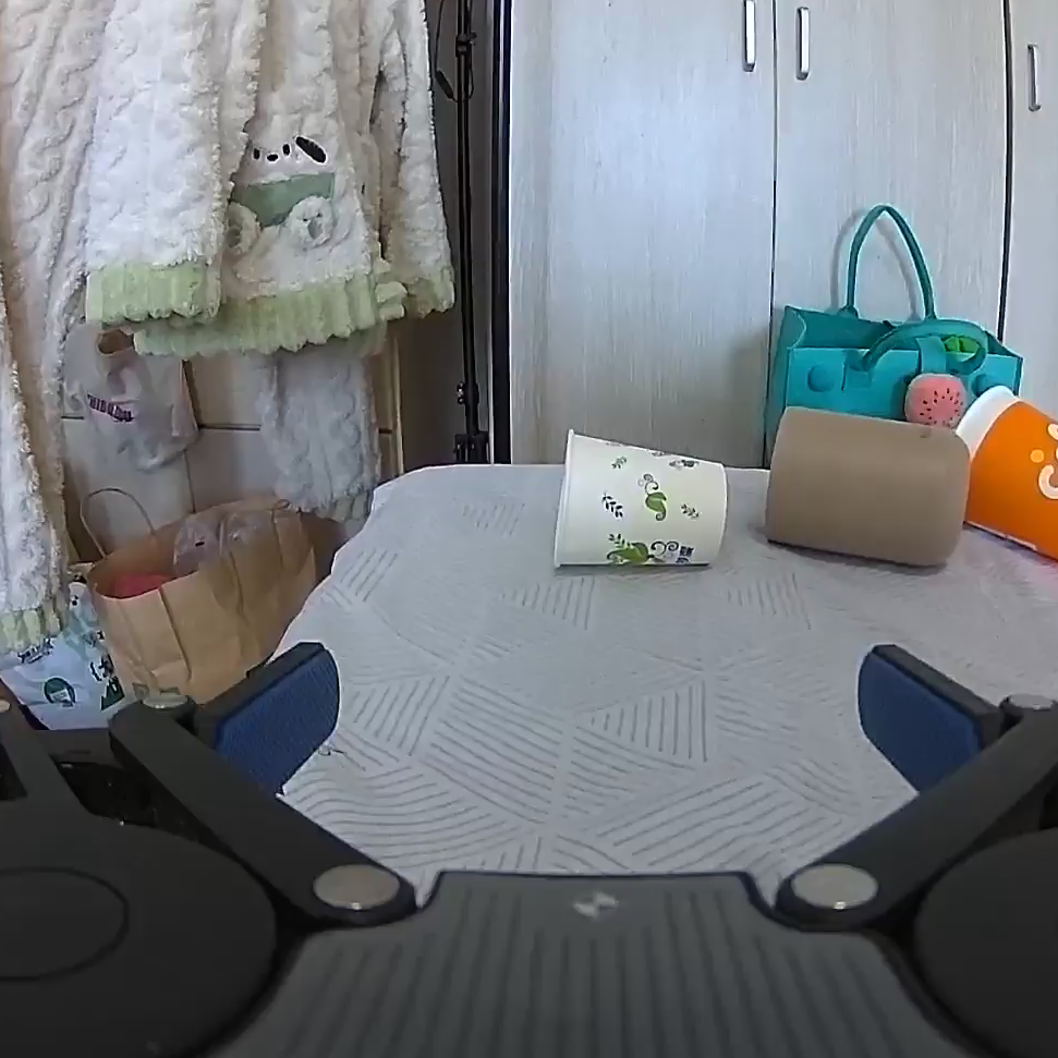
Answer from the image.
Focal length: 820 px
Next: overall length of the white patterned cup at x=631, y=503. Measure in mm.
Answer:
Approximately 78 millimetres
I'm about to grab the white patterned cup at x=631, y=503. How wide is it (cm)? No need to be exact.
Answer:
Approximately 5 centimetres
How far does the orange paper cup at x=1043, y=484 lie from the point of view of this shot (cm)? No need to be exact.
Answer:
Approximately 39 centimetres
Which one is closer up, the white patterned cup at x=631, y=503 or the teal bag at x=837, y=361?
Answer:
The white patterned cup
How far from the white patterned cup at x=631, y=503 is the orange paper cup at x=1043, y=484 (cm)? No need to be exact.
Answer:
Approximately 23 centimetres
